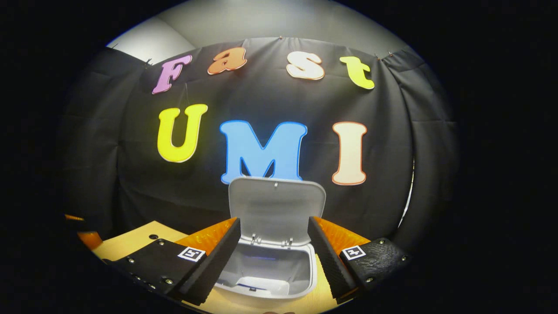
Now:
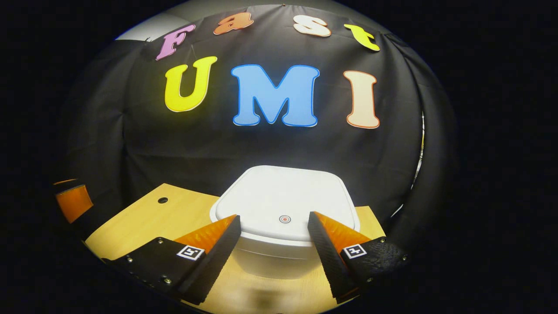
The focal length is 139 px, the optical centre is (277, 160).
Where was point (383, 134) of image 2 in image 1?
[370, 184]
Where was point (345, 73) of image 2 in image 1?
[334, 126]
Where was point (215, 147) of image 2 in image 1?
[204, 199]
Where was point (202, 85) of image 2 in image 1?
[192, 137]
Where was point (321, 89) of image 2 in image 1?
[307, 148]
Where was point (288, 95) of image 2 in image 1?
[274, 156]
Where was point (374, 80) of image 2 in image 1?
[364, 130]
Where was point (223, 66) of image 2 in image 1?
[213, 118]
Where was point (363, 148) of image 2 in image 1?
[348, 202]
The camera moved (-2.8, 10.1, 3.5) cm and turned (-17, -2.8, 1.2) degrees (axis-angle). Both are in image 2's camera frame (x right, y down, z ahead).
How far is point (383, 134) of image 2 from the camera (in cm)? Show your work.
In image 1: (370, 184)
Lens distortion: too large to triangulate
Depth ≈ 47.8 cm
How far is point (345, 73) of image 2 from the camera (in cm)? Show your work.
In image 1: (334, 126)
Lens distortion: too large to triangulate
Depth ≈ 40.7 cm
